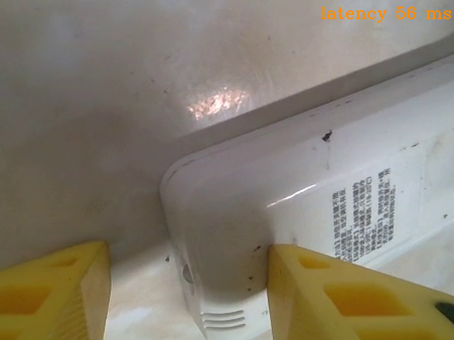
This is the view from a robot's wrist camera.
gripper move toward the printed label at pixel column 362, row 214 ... 44mm right / 6mm up / 10mm forward
